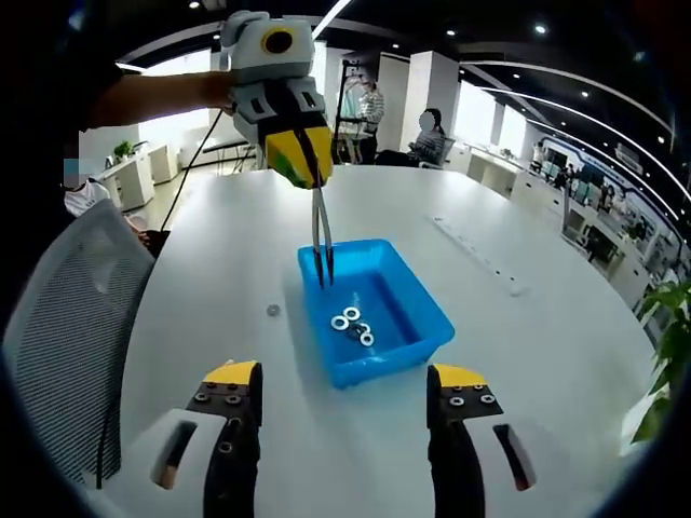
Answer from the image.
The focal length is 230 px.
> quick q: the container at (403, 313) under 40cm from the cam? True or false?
True.
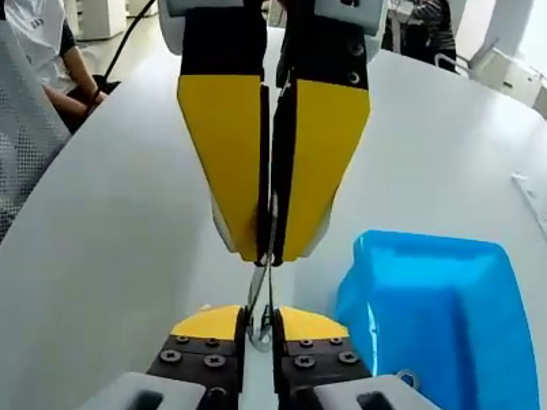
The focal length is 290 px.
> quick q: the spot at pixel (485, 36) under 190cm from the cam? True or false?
False.
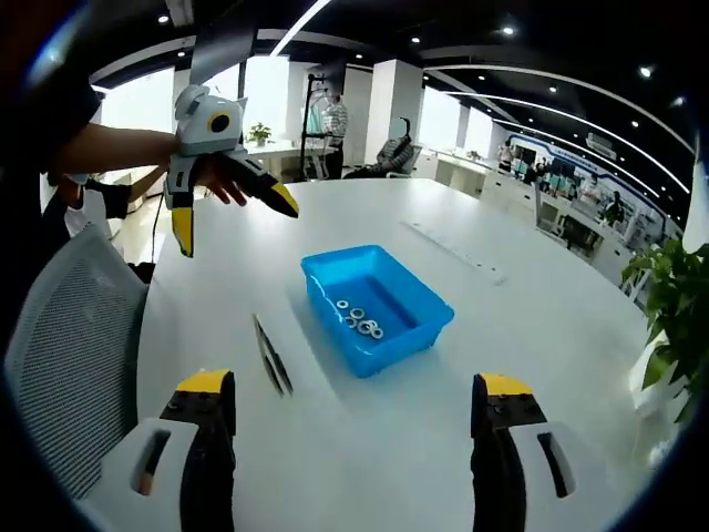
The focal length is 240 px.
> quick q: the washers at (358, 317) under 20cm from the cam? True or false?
False.
